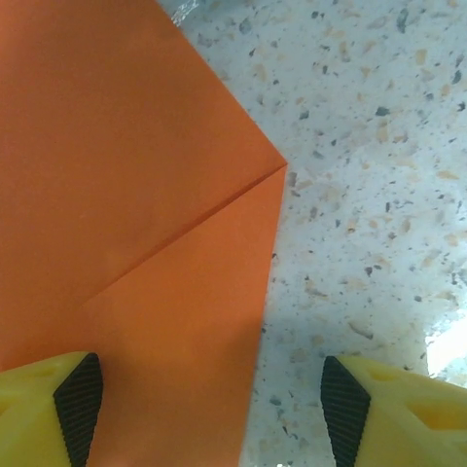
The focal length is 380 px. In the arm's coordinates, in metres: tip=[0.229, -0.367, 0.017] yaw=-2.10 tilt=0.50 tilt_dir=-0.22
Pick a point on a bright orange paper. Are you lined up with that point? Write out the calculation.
Bright orange paper: at (88, 189)
Where the gripper would land: (214, 364)
Error right in the image ≈ -0.035 m
Error up in the image ≈ 0.047 m
Image right, in the arm's axes = (cos(yaw), sin(yaw)) = (cos(-2.10), sin(-2.10)) = (-0.505, -0.863)
Image up, in the arm's axes = (-sin(yaw), cos(yaw)) = (0.863, -0.505)
Move = error right × image right + error up × image up = -0.035 × (-0.505, -0.863) + 0.047 × (0.863, -0.505) = (0.058, 0.006) m
Target = tip + move = (0.229, -0.367) + (0.058, 0.006) = (0.287, -0.361) m
Length of the move = √(0.058² + 0.006²) = 0.058 m
Lined up (within 0.02 m)? 0.058 ≥ 0.02, so no
